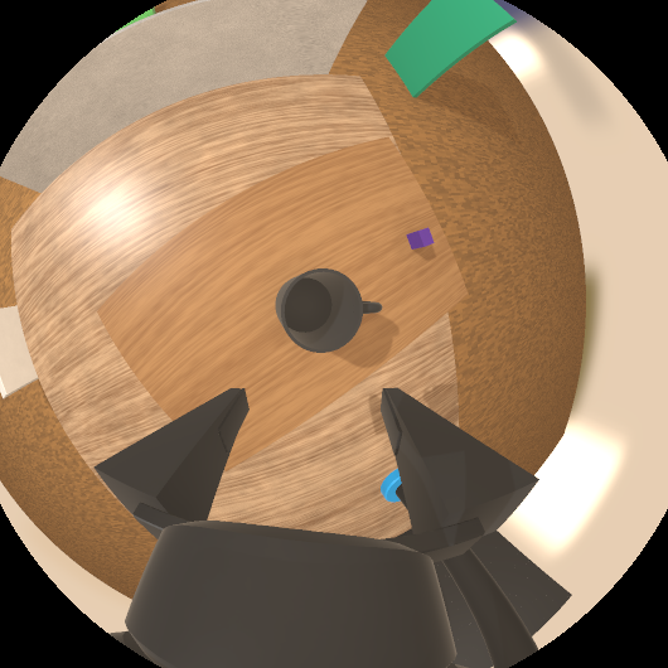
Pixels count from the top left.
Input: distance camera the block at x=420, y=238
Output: about 28.0 centimeters
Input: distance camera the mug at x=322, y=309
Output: about 28.3 centimeters
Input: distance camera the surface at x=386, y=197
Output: about 28.4 centimeters
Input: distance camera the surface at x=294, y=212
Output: about 25.4 centimeters
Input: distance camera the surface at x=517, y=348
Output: about 151.7 centimeters
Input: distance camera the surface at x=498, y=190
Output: about 120.2 centimeters
